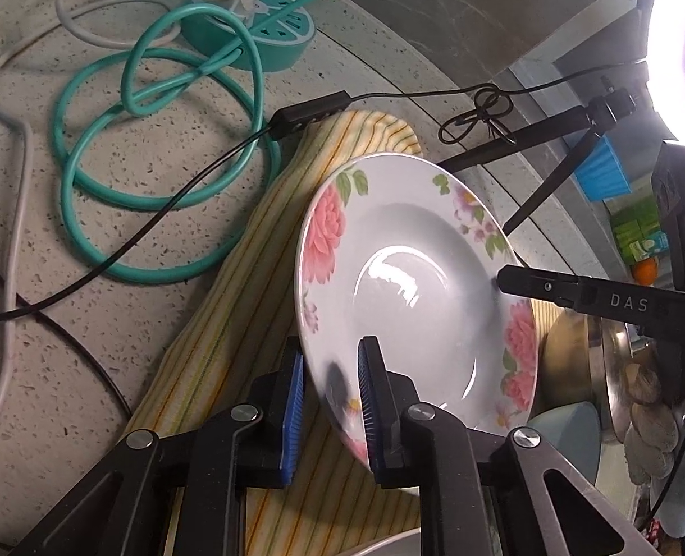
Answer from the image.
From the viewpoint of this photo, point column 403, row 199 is 7.3 inches away.
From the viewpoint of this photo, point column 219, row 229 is 7.0 inches away.
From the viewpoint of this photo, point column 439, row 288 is 8.0 inches away.
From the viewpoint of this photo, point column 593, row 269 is 18.6 inches away.
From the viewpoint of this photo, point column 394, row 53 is 11.9 inches away.
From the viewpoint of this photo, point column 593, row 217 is 15.9 inches away.
